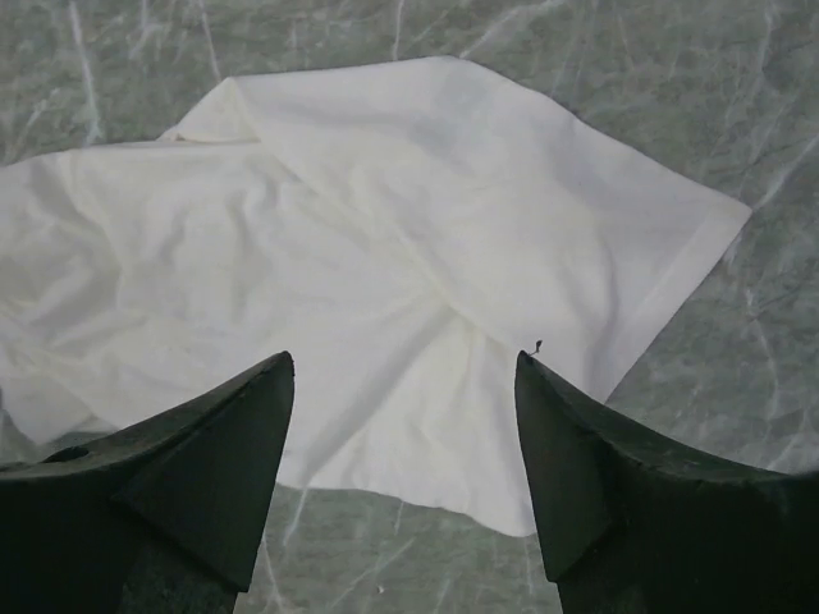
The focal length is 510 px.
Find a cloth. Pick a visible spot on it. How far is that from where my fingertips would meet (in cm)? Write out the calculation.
Where the fingertips would meet: at (401, 367), depth ≈ 14.9 cm
Cloth: at (399, 223), depth ≈ 34.7 cm
Forward = object depth − fingertip depth = 34.7 − 14.9 = 19.8 cm
Right of the fingertips ≈ -0.8 cm
Down from the fingertips ≈ -7.5 cm
Straight-line distance = √(forward² + right² + down²) = √(19.8² + (-0.8)² + (-7.5)²) = 21.2 cm
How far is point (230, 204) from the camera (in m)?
0.371
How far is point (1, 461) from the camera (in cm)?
44.7
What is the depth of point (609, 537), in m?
0.074
